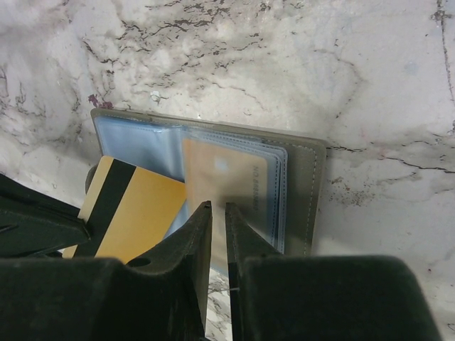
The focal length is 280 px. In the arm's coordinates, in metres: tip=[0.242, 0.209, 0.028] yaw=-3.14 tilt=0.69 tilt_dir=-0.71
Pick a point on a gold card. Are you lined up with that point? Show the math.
Gold card: pixel (222, 174)
Spot straight below the gripper: (226, 202)
Error right in the image ≈ -0.003 m
Error up in the image ≈ 0.016 m
Image right, in the arm's axes = (cos(yaw), sin(yaw)) = (cos(-3.14), sin(-3.14)) = (-1.000, -0.002)
Image up, in the arm's axes = (-sin(yaw), cos(yaw)) = (0.002, -1.000)
Move = error right × image right + error up × image up = -0.003 × (-1.000, -0.002) + 0.016 × (0.002, -1.000) = (0.003, -0.016) m
New position = tip + move = (0.242, 0.209) + (0.003, -0.016) = (0.245, 0.193) m
Distance to move = √(0.003² + (-0.016)²) = 0.016 m
Lined up (within 0.02 m)? 0.016 < 0.02, so yes
